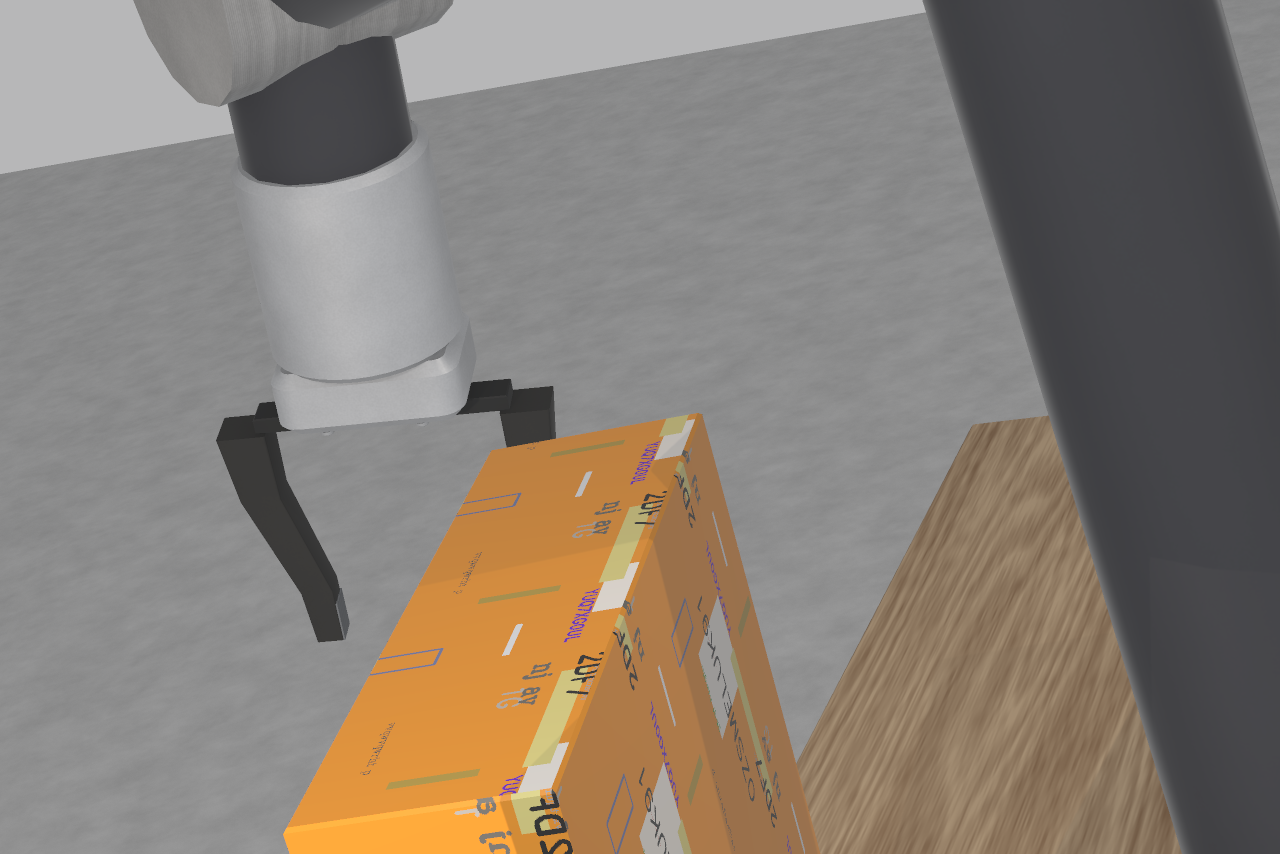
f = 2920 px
Which one is closer to the lens, the spot at (773,575) or the spot at (555,403), in this image?
a. the spot at (555,403) b. the spot at (773,575)
=> b. the spot at (773,575)
Depth reading at the spot at (251,577)?
a. 5.5 m b. 8.4 m c. 3.5 m
=> c. 3.5 m
Range to the spot at (331,544)?
a. 2.3 m b. 3.6 m c. 5.6 m
=> b. 3.6 m
Depth estimate for the spot at (753,372), please.
a. 2.3 m b. 3.8 m c. 0.9 m d. 1.4 m
=> b. 3.8 m
